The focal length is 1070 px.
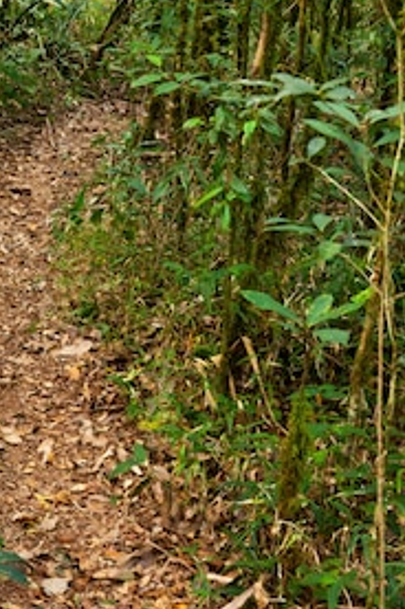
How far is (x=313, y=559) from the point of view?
11.6 feet

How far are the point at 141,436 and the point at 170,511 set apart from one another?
458 mm

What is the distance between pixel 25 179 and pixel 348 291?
305 cm

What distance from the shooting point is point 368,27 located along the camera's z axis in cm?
469

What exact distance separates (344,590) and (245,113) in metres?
1.50

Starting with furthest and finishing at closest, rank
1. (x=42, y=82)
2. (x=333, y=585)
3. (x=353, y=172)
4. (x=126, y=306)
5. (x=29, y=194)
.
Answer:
(x=42, y=82) > (x=29, y=194) > (x=126, y=306) > (x=353, y=172) > (x=333, y=585)

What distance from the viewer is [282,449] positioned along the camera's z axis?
11.6 feet

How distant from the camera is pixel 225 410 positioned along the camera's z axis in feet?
13.5

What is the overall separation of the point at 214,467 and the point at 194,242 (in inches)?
50.9

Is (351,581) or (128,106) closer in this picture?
(351,581)

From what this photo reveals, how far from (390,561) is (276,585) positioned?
395 millimetres

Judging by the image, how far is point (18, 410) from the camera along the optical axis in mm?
4437

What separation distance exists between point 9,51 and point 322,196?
366cm

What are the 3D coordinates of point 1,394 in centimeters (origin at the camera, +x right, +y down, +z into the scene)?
(-84, 37, 449)

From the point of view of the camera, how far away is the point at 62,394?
458cm

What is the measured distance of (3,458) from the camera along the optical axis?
4.12 meters

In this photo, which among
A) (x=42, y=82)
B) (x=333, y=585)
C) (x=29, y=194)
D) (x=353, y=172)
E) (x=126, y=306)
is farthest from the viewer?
(x=42, y=82)

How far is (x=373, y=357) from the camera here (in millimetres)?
3905

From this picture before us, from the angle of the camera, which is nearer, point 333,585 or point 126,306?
point 333,585

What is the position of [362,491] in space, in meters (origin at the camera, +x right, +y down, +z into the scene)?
(0.50, 0.58, 3.52)

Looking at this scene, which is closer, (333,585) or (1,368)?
(333,585)

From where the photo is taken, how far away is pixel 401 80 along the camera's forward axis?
251 cm

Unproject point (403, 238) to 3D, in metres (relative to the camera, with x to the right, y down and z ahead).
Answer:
(0.67, -0.23, 3.65)
